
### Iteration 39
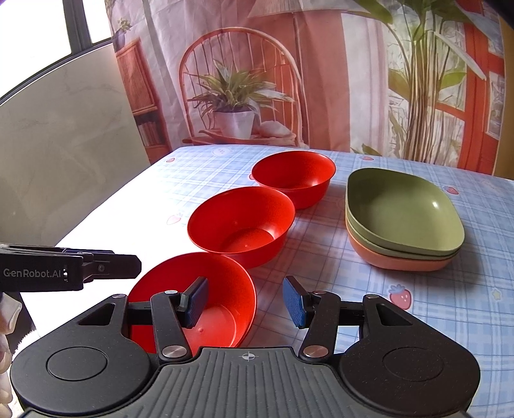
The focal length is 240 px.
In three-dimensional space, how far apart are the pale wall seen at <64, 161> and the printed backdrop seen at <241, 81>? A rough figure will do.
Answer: 857 millimeters.

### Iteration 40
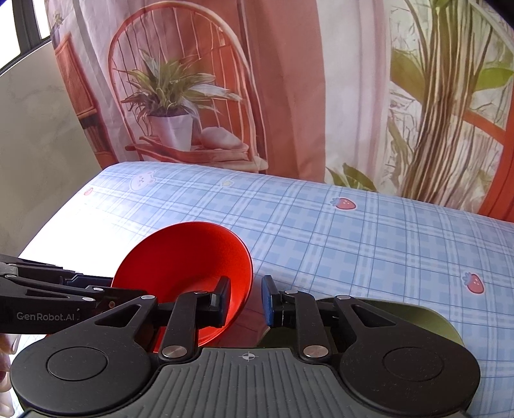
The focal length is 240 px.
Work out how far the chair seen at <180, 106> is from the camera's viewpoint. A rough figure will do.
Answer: 428 millimeters.
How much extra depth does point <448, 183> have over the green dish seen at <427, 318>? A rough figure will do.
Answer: 157 millimeters.
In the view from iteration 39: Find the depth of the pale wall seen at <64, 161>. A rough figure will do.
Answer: 824 millimeters.
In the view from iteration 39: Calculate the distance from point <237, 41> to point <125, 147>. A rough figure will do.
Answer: 803 millimeters.
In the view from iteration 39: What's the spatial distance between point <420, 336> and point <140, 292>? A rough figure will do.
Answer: 185 millimeters.
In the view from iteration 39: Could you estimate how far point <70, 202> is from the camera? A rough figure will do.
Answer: 911 millimeters.
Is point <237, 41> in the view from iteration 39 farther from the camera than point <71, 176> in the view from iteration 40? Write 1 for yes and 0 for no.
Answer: 0
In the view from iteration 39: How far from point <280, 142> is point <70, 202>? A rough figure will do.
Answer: 981 millimeters.
